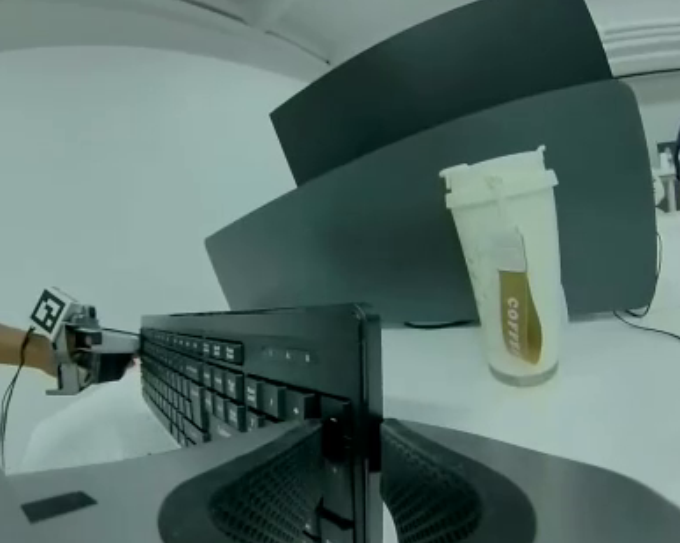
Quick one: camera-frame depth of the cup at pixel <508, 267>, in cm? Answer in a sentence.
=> The cup at pixel <508, 267> is at a depth of 16.2 centimeters.
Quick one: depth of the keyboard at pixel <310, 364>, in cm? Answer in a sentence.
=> The keyboard at pixel <310, 364> is at a depth of 10.9 centimeters.
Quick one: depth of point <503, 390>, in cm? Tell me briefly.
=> Point <503, 390> is at a depth of 19.9 centimeters.
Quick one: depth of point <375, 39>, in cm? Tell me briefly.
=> Point <375, 39> is at a depth of 262.7 centimeters.
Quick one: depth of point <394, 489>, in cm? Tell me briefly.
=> Point <394, 489> is at a depth of 8.2 centimeters.
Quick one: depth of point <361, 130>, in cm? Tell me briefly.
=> Point <361, 130> is at a depth of 45.4 centimeters.
